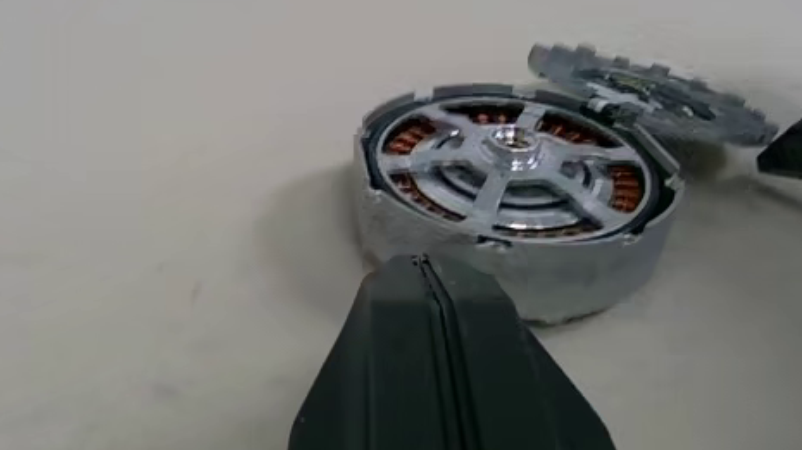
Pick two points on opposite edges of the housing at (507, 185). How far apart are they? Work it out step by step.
Actual size ≈ 8.9 cm
Opposite edges: (361, 127), (662, 247)
Size in pixels = √((662 − 361)² + (247 − 127)²) = 324 px
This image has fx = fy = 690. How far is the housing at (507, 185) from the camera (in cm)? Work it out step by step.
Depth = focal length × actual size / size in pixels = 690 × 8.9 / 324 = 19.0 cm
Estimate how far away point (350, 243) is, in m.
0.201
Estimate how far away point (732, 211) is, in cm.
22.0
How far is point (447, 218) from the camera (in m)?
0.178
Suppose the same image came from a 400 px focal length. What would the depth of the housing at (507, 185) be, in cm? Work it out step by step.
Depth = focal length × actual size / size in pixels = 400 × 8.9 / 324 = 11.0 cm
